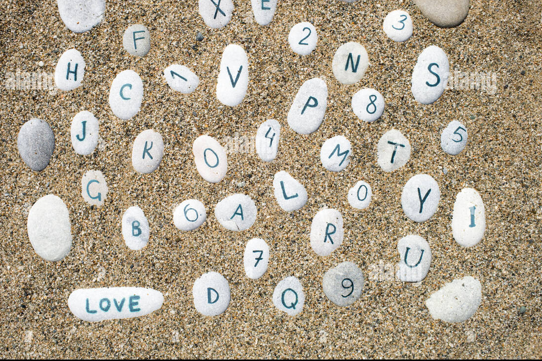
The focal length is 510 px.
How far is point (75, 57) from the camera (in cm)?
41.1
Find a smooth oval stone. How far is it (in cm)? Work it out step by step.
Location: (113, 303)
Edges: (68, 305), (162, 300)
Span in the image = sqrt((162 - 68)^2 + (305 - 300)^2) = 94 px
Actual span ≈ 7.5 cm
Depth = focal length * actual span / span in the image = 510 * 7.5 / 94 = 40.7 cm
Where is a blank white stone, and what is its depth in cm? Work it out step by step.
Location: (49, 228)
Edges: (46, 194), (53, 261)
Span in the image = sqrt((53 - 46)^2 + (261 - 194)^2) = 67 px
Actual span ≈ 5.3 cm
Depth = focal length * actual span / span in the image = 510 * 5.3 / 67 = 40.3 cm
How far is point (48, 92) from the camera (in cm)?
41.2
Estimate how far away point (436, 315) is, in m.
0.41
